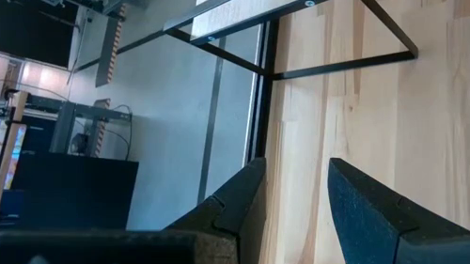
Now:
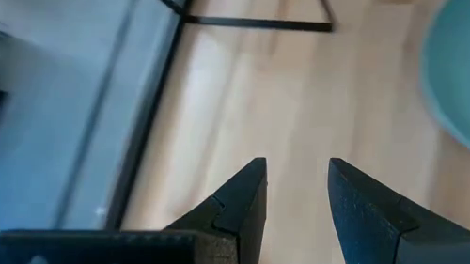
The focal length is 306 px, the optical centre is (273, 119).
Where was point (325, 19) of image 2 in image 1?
[403, 48]
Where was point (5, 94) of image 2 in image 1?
[138, 163]
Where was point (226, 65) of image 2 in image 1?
[316, 111]
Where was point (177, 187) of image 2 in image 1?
[294, 234]
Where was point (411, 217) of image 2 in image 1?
on the gripper
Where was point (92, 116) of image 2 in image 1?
[203, 171]
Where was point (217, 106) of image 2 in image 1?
[316, 152]
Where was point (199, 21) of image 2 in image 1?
[284, 76]
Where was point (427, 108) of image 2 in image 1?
out of view
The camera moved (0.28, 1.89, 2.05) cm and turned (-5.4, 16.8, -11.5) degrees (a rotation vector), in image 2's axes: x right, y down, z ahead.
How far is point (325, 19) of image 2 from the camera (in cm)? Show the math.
In image 1: (403, 48)
Lens distortion: small
Corrected for the turn = (403, 48) rotated by (5.4, -16.8, 11.5) degrees = (322, 41)
Parallax in y = 41 - 19 = 22 px
Pixels from centre = 41 - 119 = -78 px
Depth = (focal length * move down - pixels from centre * move ahead) / parallax = (306 * 1.89 - (-78) * 2.05) / 22 = (578.34 - (-159.9)) / 22 = 738.24 / 22 = 33.6 cm
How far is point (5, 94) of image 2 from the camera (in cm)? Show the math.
In image 1: (138, 163)
Lens distortion: too large to triangulate
Depth by eye ~ 216.8 cm
